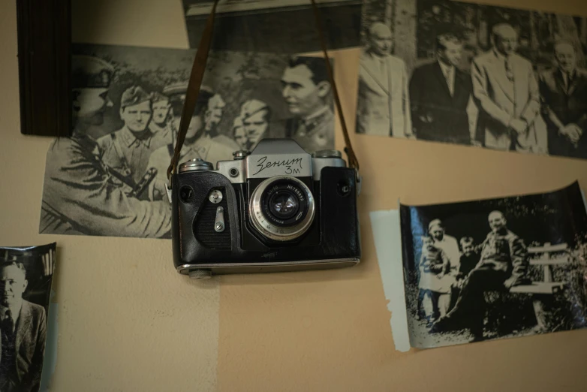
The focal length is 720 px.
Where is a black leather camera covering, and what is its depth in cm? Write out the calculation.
Position in the image: (245, 238)
Endpoints: (172, 223), (358, 221)
Size in pixels = sqrt((358 - 172)**2 + (223 - 221)**2) = 186 px
Real size ~ 13.6 cm
Depth = focal length * real size / size in pixels = 720 * 13.6 / 186 = 52.6 cm
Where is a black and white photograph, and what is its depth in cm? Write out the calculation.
Position in the image: (149, 127)
Endpoints: (46, 179), (334, 66)
Size in pixels = sqrt((334 - 46)**2 + (179 - 66)**2) = 309 px
Real size ~ 25.0 cm
Depth = focal length * real size / size in pixels = 720 * 25.0 / 309 = 58.3 cm
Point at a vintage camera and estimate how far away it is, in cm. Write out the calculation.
Position in the image: (265, 212)
Endpoints: (173, 220), (355, 203)
Size in pixels = sqrt((355 - 173)**2 + (220 - 203)**2) = 183 px
Real size ~ 13.3 cm
Depth = focal length * real size / size in pixels = 720 * 13.3 / 183 = 52.3 cm
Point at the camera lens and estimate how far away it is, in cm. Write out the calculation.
Position in the image: (281, 208)
Endpoints: (249, 215), (313, 200)
Size in pixels = sqrt((313 - 249)**2 + (215 - 200)**2) = 66 px
Real size ~ 4.7 cm
Depth = focal length * real size / size in pixels = 720 * 4.7 / 66 = 51.3 cm
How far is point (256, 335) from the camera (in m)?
0.551
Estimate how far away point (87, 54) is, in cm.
58.6
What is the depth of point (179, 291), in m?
0.553
